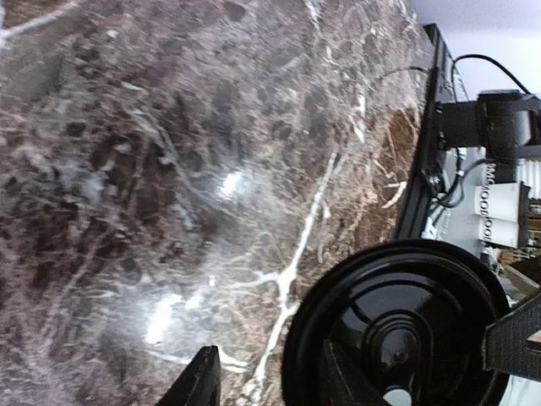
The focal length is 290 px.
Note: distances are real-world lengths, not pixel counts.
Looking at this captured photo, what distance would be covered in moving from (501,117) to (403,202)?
0.156 m

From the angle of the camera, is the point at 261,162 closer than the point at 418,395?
No

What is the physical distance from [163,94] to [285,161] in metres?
0.086

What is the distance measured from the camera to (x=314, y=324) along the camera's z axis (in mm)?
89

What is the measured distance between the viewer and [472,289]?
0.077 meters

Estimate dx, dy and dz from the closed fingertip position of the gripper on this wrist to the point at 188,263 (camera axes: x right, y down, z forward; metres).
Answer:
(-0.042, -0.023, 0.056)

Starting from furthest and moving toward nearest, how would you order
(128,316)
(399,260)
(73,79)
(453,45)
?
(453,45) → (128,316) → (73,79) → (399,260)

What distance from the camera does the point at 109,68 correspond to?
0.116 metres

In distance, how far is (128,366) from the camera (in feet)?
0.418

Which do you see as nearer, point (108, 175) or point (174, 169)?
point (108, 175)

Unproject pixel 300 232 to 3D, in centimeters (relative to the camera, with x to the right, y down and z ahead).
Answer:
(2.5, 1.9, 19.6)

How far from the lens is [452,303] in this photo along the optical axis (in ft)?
0.277

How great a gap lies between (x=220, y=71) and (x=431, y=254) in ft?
0.459

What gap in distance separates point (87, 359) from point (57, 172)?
93 mm

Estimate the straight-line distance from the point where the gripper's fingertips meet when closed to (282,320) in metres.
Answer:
0.104

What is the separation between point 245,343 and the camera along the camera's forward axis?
173 millimetres

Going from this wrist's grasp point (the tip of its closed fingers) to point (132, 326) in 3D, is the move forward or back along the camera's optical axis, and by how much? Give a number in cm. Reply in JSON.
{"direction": "forward", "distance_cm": 3.7}

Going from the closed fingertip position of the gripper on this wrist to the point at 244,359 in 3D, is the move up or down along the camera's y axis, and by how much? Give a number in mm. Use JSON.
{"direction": "down", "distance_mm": 49}

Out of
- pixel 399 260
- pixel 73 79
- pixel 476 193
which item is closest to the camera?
pixel 399 260

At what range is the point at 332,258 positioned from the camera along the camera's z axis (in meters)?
0.219

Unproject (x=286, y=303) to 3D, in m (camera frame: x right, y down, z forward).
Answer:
(0.016, 0.068, 0.192)

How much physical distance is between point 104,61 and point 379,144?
231mm

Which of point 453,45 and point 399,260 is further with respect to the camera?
point 453,45

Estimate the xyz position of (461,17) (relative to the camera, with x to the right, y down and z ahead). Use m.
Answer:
(0.336, -0.316, 0.339)

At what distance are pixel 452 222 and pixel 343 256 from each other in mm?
303

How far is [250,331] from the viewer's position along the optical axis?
175 millimetres

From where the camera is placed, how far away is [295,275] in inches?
7.70
